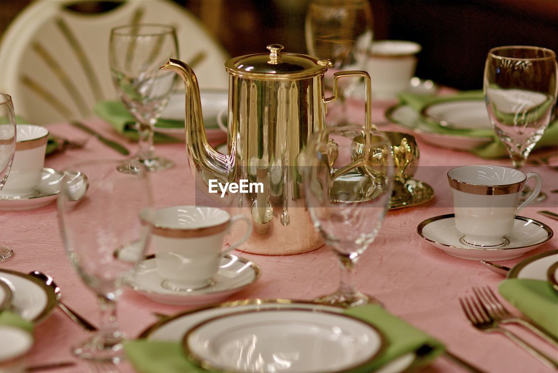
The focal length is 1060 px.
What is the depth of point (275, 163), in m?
1.208
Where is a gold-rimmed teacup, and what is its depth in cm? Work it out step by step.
Position in the image: (191, 243)
Edge pixels: (157, 266), (243, 215)
Size in the image = √((243 − 157)² + (266 − 215)²) = 100 px
Physical size ≈ 10.3 cm
Distance = focal length × physical size ÷ size in the image = 1060 × 10.3 ÷ 100 = 109.2 cm
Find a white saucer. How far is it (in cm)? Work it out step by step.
Position in the image: (212, 293)
Edge pixels: (131, 287), (260, 275)
Size in the image = √((260 − 131)² + (287 − 275)²) = 130 px
Physical size ≈ 13.7 cm
Distance = focal length × physical size ÷ size in the image = 1060 × 13.7 ÷ 130 = 111.7 cm
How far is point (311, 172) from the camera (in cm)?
106.6
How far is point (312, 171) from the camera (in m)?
1.067
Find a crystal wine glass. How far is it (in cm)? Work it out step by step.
Position in the image: (103, 239)
Edge pixels: (103, 160), (103, 359)
Size in the image = 359 − 160 = 199 px
Physical size ≈ 18.9 cm
Distance = focal length × physical size ÷ size in the image = 1060 × 18.9 ÷ 199 = 100.7 cm
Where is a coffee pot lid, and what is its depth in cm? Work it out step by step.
Position in the image: (276, 65)
Edge pixels: (225, 65), (330, 64)
Size in the image = √((330 − 225)² + (65 − 64)²) = 105 px
Physical size ≈ 11.8 cm
Distance = focal length × physical size ÷ size in the image = 1060 × 11.8 ÷ 105 = 119.1 cm
